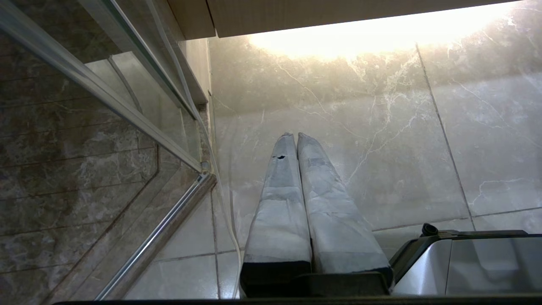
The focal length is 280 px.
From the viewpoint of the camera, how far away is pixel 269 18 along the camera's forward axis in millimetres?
460

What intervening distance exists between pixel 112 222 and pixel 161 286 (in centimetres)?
16.4

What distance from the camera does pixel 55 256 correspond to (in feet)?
1.780

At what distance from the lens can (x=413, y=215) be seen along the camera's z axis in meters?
0.602

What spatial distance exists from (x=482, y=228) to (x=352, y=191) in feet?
0.934

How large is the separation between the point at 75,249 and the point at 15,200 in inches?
6.89

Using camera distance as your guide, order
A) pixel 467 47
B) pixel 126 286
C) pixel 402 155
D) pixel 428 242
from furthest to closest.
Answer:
pixel 467 47, pixel 402 155, pixel 126 286, pixel 428 242

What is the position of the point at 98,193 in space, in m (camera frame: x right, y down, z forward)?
(-0.357, 0.072, 0.576)

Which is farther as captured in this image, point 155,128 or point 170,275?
point 170,275

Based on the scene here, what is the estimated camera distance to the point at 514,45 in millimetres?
708

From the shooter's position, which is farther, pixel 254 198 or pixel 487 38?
pixel 487 38

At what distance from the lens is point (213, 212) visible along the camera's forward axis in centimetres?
59.7

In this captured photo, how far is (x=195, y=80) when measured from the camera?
53.7cm

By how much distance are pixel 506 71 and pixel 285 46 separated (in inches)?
22.44

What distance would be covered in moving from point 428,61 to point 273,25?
1.557 feet

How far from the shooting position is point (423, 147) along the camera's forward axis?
0.643 meters

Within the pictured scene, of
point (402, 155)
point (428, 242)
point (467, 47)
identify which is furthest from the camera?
point (467, 47)

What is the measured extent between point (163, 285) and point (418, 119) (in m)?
0.684

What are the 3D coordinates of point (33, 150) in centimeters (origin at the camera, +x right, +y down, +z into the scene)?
(-51.8, -2.0, 60.6)

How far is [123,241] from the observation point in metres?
0.545

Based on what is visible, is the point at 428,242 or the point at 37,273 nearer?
the point at 428,242

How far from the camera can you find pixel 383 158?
2.094 feet

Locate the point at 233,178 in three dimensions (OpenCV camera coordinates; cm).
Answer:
(-8.0, 4.6, 62.8)
